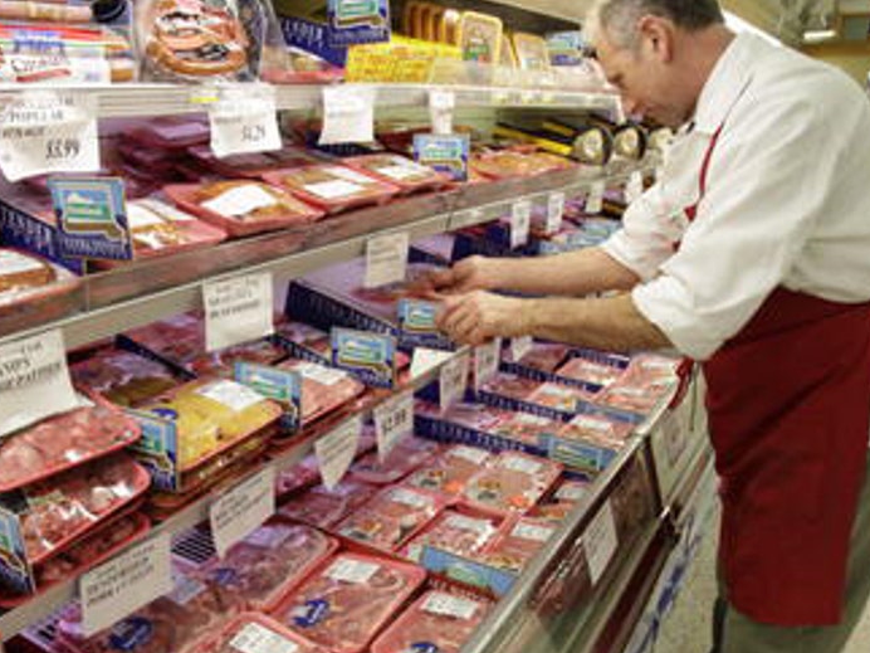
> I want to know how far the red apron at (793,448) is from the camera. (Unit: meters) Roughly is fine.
1.60 m
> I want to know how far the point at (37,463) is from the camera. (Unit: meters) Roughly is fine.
1.21 m
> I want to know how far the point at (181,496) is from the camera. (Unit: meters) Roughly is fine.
1.35 m
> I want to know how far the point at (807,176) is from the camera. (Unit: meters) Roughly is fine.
1.42 m
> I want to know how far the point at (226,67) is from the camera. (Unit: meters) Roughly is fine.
1.41 m
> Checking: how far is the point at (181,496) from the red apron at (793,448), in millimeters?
964 mm
